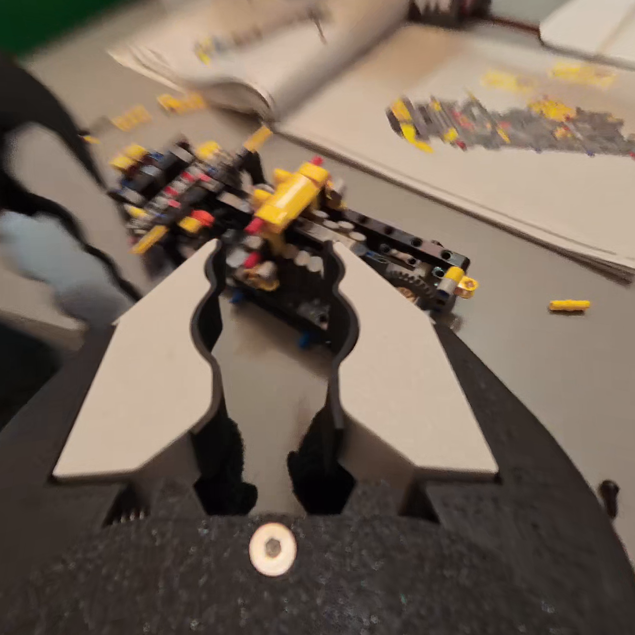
- foreground pick, the surface at 198,444 vs the surface at 75,43: The surface at 198,444
- foreground pick, the surface at 404,300 vs the surface at 70,522: The surface at 70,522
- foreground pick, the surface at 446,266 vs the surface at 441,187: The surface at 446,266
- the surface at 594,57 distance from viewpoint: 31.3 cm
- true distance the surface at 70,522 to the surface at 594,57: 43.5 cm
